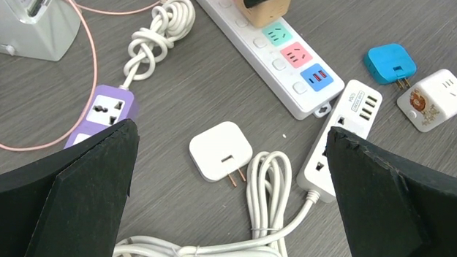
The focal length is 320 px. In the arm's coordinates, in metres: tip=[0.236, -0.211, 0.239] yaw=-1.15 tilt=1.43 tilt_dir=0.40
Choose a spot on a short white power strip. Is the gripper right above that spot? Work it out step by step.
Short white power strip: pixel (357, 106)
Where the gripper would land: (211, 219)
Error right in the image ≈ 0.178 m
Error up in the image ≈ 0.132 m
Image right, in the arm's axes = (cos(yaw), sin(yaw)) = (cos(-1.15), sin(-1.15)) = (0.408, -0.913)
Image up, in the arm's axes = (-sin(yaw), cos(yaw)) = (0.913, 0.408)
Move = error right · image right + error up · image up = 0.178 · (0.408, -0.913) + 0.132 · (0.913, 0.408) = (0.193, -0.109) m
Target = tip + move = (0.236, -0.211) + (0.193, -0.109) = (0.429, -0.320) m
Distance to move = √(0.193² + (-0.109)²) = 0.222 m
Lined up (within 0.02 m)? 0.222 ≥ 0.02, so no
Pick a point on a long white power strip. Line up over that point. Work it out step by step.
Long white power strip: pixel (303, 81)
Where the gripper would land: (211, 219)
Error right in the image ≈ 0.112 m
Error up in the image ≈ 0.164 m
Image right, in the arm's axes = (cos(yaw), sin(yaw)) = (cos(-1.15), sin(-1.15)) = (0.408, -0.913)
Image up, in the arm's axes = (-sin(yaw), cos(yaw)) = (0.913, 0.408)
Move = error right · image right + error up · image up = 0.112 · (0.408, -0.913) + 0.164 · (0.913, 0.408) = (0.195, -0.035) m
Target = tip + move = (0.236, -0.211) + (0.195, -0.035) = (0.431, -0.246) m
Distance to move = √(0.195² + (-0.035)²) = 0.198 m
Lined up already (within 0.02 m)? 0.198 ≥ 0.02, so no
